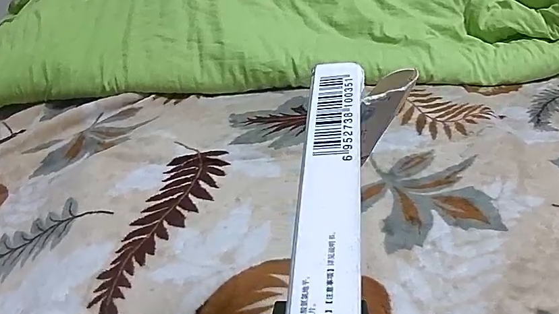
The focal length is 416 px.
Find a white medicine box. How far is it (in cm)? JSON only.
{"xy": [324, 268], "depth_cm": 8.3}
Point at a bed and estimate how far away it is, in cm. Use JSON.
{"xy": [457, 176], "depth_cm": 37.5}
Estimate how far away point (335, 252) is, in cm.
8.4
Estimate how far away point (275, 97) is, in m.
0.543
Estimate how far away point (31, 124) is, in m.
0.480
